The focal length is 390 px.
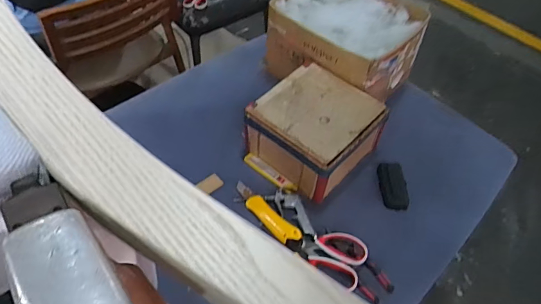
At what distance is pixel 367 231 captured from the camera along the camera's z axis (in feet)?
3.30

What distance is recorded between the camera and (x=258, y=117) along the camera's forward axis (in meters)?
0.78

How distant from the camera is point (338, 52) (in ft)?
2.76

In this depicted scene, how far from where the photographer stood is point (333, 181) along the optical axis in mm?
829

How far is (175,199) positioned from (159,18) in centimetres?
138.0

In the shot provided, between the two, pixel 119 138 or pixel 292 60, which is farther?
pixel 292 60

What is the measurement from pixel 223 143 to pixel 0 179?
2.195ft

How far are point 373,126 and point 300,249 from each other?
290 millimetres

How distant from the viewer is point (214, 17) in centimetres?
185.1

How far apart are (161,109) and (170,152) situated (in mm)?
139

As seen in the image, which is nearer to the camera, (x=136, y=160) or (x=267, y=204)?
(x=136, y=160)

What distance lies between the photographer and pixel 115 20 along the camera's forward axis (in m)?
1.29

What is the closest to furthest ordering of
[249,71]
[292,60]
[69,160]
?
[69,160], [292,60], [249,71]

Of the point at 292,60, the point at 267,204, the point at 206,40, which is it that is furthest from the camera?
the point at 206,40

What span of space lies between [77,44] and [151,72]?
94.3 centimetres

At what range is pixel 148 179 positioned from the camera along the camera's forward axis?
9.16 inches

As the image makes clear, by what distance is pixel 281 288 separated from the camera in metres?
0.21

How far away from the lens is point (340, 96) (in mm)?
842

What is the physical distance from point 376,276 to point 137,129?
1.979 ft

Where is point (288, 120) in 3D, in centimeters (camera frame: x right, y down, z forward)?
(3.5, -6.2, 78.5)

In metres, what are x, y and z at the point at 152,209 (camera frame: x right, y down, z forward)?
(-0.067, 0.032, 0.221)

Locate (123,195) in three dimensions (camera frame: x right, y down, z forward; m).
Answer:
(-0.084, 0.025, 0.224)

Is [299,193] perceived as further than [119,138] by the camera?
Yes
